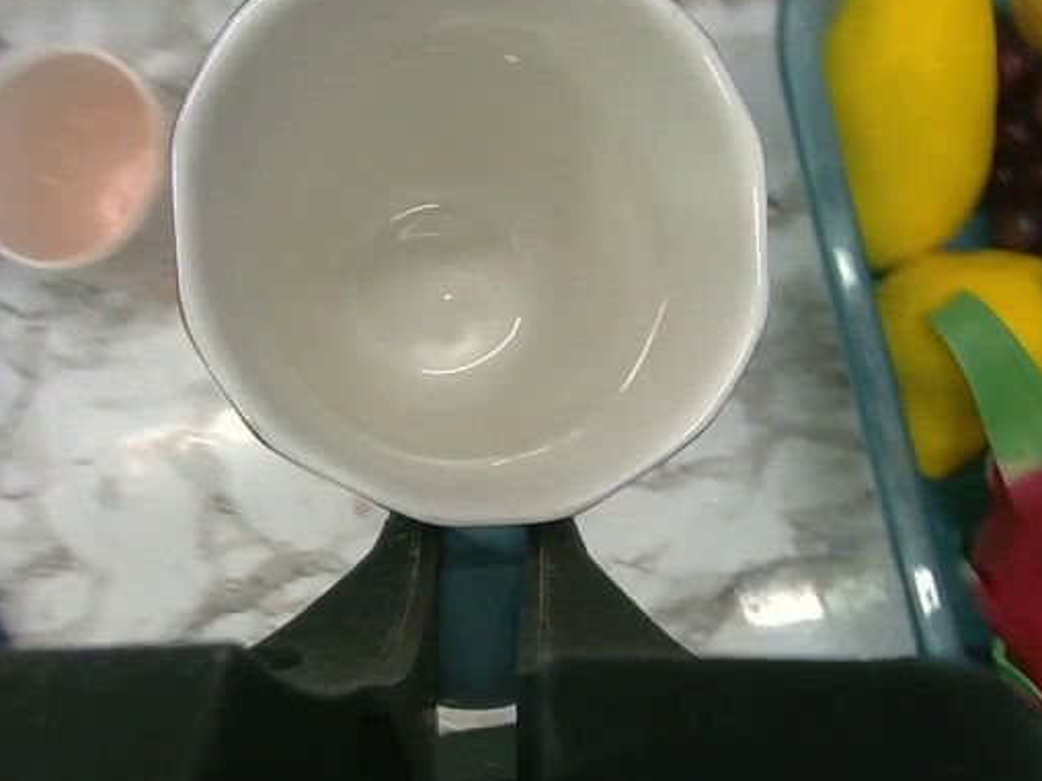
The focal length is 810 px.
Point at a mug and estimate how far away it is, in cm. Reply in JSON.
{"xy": [468, 162], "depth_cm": 13.4}
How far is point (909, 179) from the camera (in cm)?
29.9
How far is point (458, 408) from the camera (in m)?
0.14
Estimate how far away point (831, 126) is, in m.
0.28
